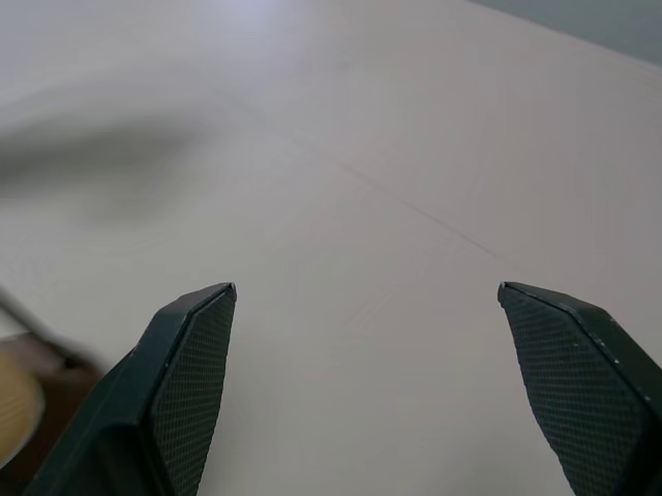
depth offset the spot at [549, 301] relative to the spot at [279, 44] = -35.5 centimeters
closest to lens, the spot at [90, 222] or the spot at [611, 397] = The spot at [611, 397]
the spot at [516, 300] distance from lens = 9.4 centimeters
